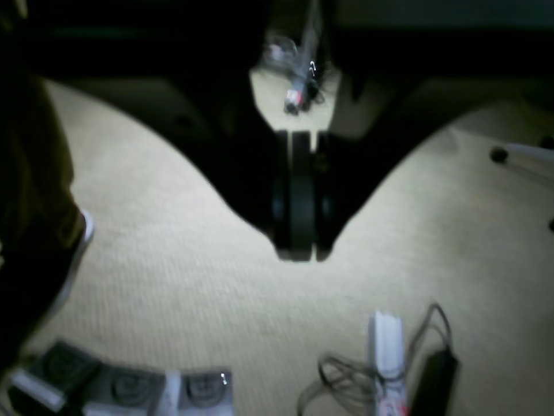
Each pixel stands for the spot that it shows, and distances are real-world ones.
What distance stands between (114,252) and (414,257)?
2.532 ft

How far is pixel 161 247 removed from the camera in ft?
2.516

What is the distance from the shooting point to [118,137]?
3.228 ft

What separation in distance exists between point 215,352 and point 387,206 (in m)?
0.663

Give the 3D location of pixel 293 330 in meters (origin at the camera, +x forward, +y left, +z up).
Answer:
(0.684, -0.036, -0.269)

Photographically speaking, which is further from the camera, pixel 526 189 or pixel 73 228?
pixel 526 189

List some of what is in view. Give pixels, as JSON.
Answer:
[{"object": "dark adapter", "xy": [433, 375]}]

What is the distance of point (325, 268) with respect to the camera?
2.609 ft

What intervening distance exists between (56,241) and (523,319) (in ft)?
3.590

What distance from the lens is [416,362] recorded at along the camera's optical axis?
676mm

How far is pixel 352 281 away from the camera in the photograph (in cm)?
78.5

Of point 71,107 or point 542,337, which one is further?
point 71,107

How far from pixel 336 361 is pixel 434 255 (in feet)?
1.457

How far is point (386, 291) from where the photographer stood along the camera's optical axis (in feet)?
2.564

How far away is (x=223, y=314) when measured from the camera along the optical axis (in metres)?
0.684

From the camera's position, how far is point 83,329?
627 mm

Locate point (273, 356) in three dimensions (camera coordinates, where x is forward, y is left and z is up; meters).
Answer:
(0.645, 0.006, -0.307)

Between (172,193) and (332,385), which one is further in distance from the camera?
(172,193)
